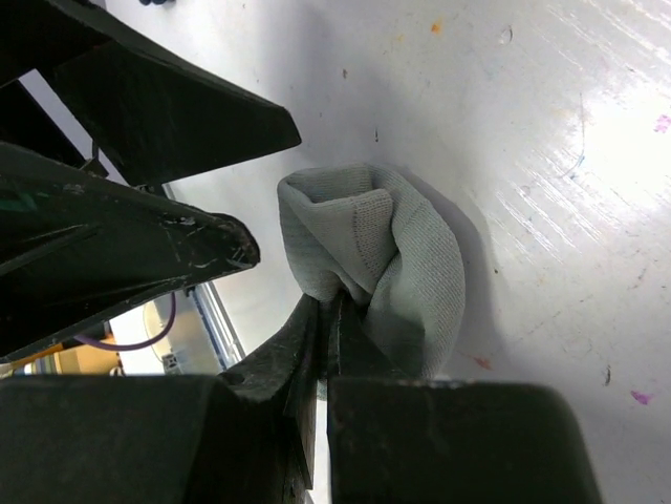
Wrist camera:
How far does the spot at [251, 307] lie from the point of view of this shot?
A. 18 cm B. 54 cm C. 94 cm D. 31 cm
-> D. 31 cm
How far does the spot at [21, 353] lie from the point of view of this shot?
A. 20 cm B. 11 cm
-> B. 11 cm
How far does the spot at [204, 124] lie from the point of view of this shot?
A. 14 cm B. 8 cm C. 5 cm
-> A. 14 cm
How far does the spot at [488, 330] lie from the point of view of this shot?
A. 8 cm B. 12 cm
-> B. 12 cm
